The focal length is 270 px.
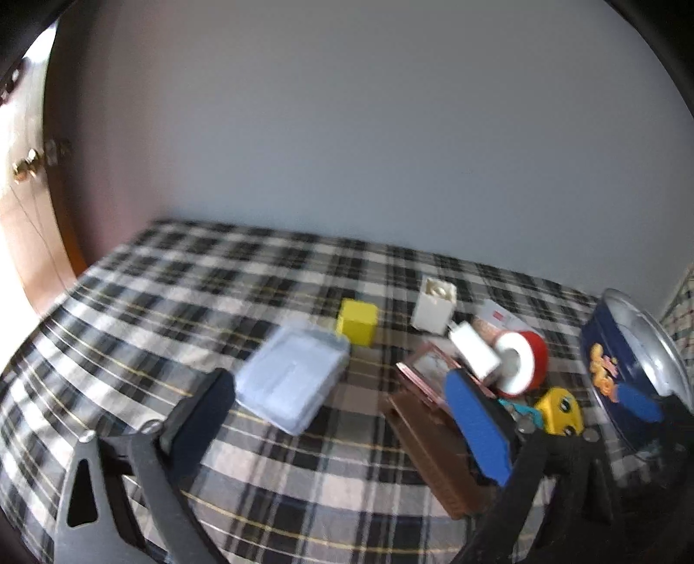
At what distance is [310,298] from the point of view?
26.6 cm

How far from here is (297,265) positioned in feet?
1.030

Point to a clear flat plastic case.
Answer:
(293,384)

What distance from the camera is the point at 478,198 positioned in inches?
12.51

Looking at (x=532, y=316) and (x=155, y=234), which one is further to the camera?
(x=155, y=234)

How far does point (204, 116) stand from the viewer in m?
0.300

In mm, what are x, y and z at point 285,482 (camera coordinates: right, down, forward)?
(-32, 110, 127)

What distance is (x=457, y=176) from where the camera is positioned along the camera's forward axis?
30.7cm

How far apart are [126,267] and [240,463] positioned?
31.2 centimetres

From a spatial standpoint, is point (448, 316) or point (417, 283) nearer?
point (448, 316)

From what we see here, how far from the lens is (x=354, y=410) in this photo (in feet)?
0.565

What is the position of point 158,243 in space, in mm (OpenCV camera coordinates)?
(-279, -82, 335)

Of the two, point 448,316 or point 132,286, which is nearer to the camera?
point 448,316

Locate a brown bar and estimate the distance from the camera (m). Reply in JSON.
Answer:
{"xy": [438, 456], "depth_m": 0.124}

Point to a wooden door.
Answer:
(22, 226)

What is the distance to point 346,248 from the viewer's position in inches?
14.01

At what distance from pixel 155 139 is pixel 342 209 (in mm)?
366

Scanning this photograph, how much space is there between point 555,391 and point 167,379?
304mm

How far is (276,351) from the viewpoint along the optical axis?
0.179 metres

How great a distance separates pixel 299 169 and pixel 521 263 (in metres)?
0.374
